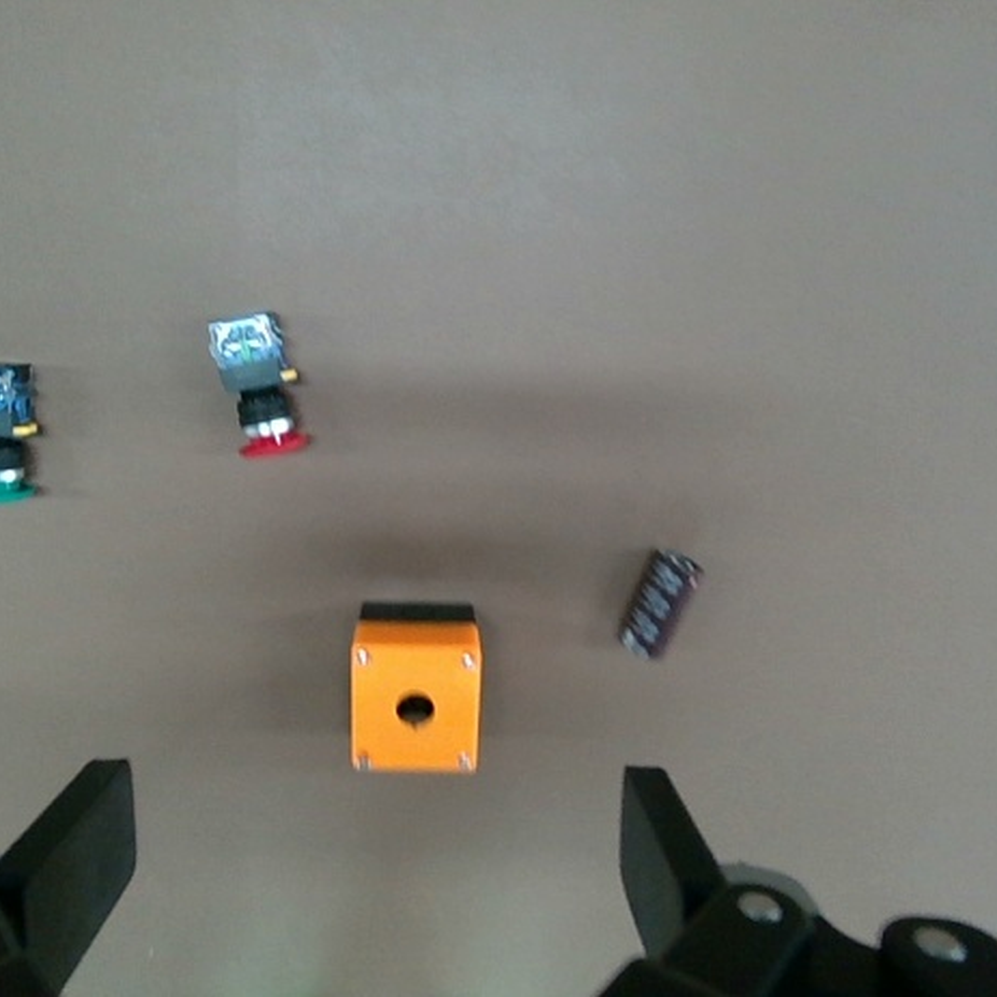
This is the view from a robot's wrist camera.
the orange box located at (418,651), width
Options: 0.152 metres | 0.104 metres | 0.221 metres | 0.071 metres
0.071 metres
